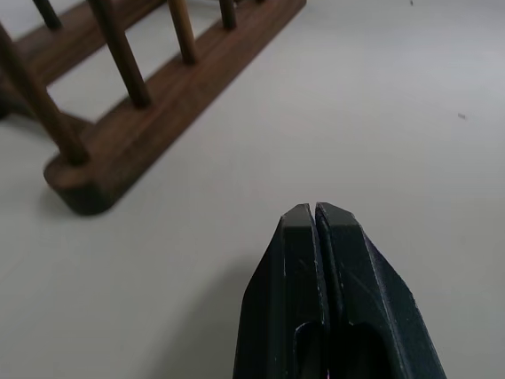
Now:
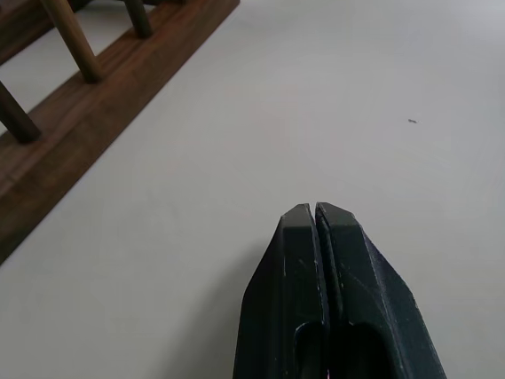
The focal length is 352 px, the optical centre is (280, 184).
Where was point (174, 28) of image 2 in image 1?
[254, 23]
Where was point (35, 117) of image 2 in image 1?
[148, 87]
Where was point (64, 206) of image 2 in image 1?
[163, 163]
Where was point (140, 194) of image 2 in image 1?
[226, 159]
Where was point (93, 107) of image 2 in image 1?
[191, 84]
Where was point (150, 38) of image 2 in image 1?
[235, 30]
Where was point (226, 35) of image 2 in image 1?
[295, 31]
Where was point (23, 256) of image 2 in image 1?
[133, 200]
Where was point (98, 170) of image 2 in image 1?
[189, 138]
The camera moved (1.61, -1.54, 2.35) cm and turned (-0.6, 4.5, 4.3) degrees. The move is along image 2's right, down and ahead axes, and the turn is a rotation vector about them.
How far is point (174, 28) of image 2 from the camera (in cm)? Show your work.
In image 1: (254, 23)
Lens distortion: small
Corrected for the turn = (254, 23) rotated by (0.6, -4.5, -4.3) degrees = (213, 20)
Shift in x = 213 - 174 = 39 px
Pixels from centre = 213 - 280 = -67 px
Depth = (focal length * move right - pixels from centre * move ahead) / shift = (352 * 1.61 - (-67) * 2.35) / 39 = (566.72 - (-157.45)) / 39 = 724.17 / 39 = 18.6 cm
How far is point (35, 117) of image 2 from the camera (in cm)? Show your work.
In image 1: (148, 87)
Lens distortion: small
Corrected for the turn = (148, 87) rotated by (0.6, -4.5, -4.3) degrees = (108, 91)
Shift in x = 108 - 35 = 73 px
Pixels from centre = 108 - 280 = -172 px
Depth = (focal length * move right - pixels from centre * move ahead) / shift = (352 * 1.61 - (-172) * 2.35) / 73 = (566.72 - (-404.2)) / 73 = 970.92 / 73 = 13.3 cm
